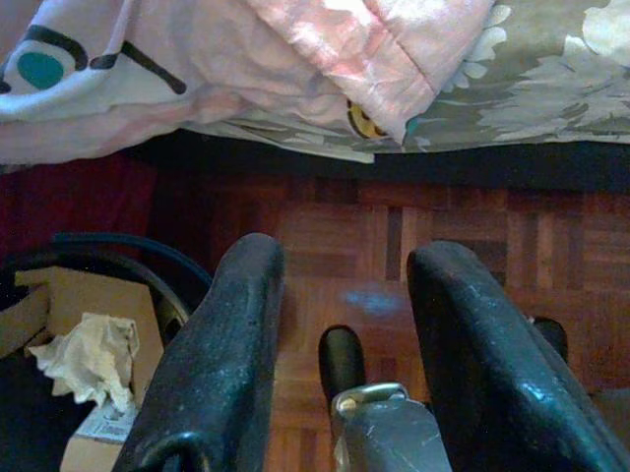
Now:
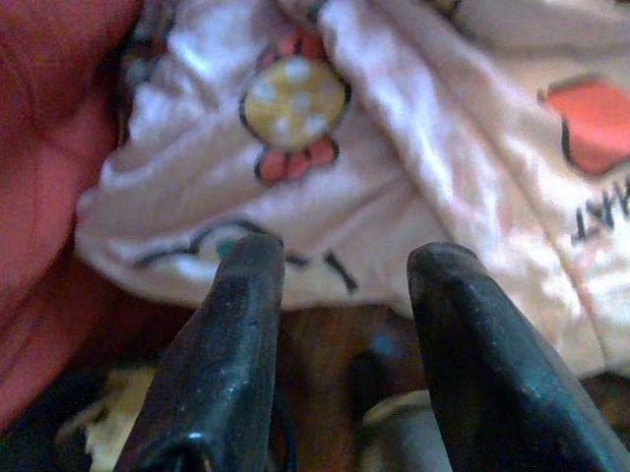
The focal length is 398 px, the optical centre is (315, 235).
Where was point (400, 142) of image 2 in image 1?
out of view
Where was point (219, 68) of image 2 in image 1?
out of view
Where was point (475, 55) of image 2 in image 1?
out of view
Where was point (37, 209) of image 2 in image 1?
out of view
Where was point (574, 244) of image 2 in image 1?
out of view
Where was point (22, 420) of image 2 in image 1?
out of view
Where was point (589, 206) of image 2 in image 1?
out of view
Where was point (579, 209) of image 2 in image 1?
out of view
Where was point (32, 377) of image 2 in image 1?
out of view
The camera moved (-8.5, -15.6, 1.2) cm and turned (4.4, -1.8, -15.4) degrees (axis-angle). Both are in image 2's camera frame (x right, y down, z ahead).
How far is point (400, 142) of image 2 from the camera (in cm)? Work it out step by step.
Same point in image 1: out of view, so can't triangulate
Depth ≈ 23.0 cm
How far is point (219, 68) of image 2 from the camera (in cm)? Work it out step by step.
Same point in image 1: out of view, so can't triangulate
Depth ≈ 26.6 cm
